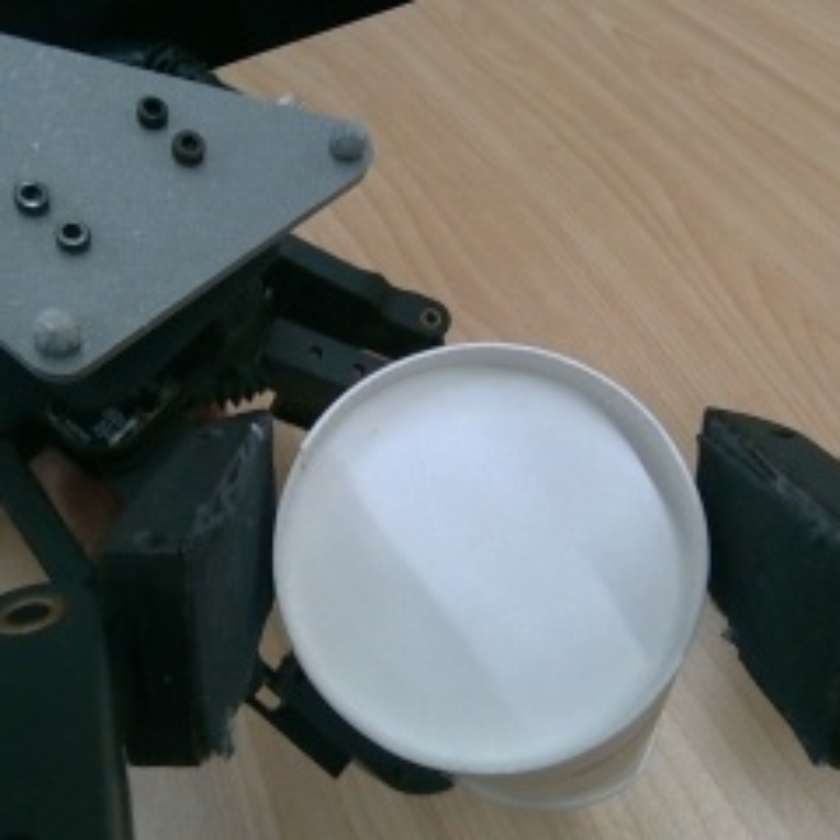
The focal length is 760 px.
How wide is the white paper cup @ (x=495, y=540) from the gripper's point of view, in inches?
1.9 in
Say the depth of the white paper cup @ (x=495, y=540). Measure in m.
0.089 m
